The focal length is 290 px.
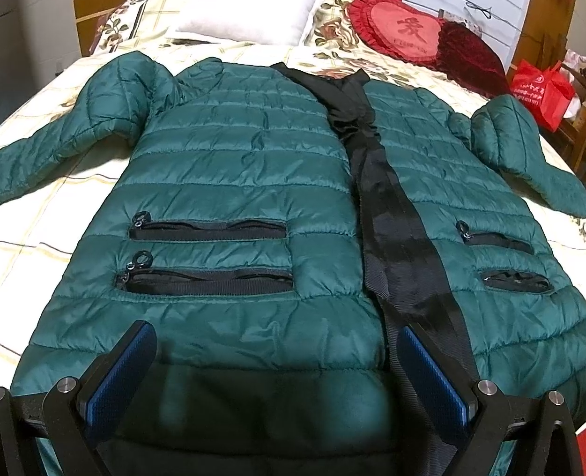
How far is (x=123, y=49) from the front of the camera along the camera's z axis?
619mm

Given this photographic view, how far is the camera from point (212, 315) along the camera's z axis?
0.140 metres

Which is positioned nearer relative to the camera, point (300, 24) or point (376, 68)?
point (376, 68)

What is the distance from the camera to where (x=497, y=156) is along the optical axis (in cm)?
30.7

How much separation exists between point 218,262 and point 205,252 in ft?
0.040

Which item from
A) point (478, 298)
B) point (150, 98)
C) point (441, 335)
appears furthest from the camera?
point (150, 98)

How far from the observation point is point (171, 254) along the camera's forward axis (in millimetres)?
170

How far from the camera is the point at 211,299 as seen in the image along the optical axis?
148mm

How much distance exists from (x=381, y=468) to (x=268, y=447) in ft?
0.176

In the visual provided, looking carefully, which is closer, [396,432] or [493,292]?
[396,432]

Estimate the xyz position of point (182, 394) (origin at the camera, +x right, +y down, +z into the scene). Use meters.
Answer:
(-0.050, 0.072, 0.112)

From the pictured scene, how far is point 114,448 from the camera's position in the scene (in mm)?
87

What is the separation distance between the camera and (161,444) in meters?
0.095

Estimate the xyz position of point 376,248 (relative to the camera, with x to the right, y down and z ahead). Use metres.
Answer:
(0.053, 0.006, 0.179)

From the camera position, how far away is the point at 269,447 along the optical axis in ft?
0.330

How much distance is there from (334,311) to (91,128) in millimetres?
273

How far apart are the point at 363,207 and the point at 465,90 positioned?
0.808 metres

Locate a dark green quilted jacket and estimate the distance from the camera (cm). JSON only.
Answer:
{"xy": [233, 175], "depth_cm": 22.0}
